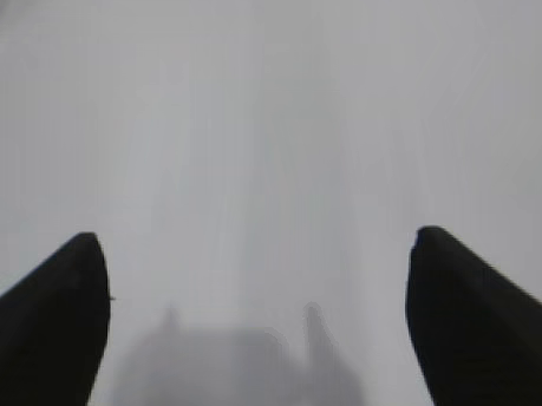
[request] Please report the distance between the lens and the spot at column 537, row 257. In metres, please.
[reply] 0.307
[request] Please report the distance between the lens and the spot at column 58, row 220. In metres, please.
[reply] 0.320
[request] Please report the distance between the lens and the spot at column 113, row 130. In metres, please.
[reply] 0.350
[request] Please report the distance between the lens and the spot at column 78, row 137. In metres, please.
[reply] 0.348
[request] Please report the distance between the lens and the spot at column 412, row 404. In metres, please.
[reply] 0.272
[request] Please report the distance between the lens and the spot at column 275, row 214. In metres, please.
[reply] 0.321
